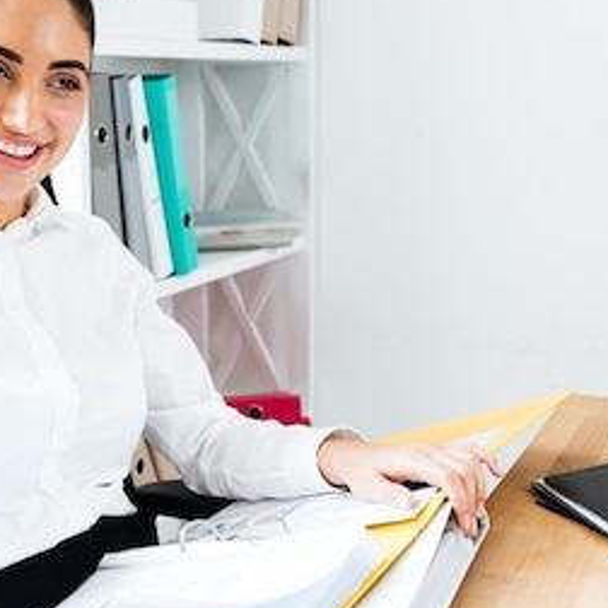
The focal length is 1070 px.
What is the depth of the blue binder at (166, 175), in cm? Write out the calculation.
Edges: (157, 74), (184, 274)
Actual span ≈ 32.7 cm
Apparent span = √((184 - 157)² + (274 - 74)²) = 202 px
Distance from the camera = focal length × actual span / apparent span = 1070 × 32.7 / 202 = 173.2 cm
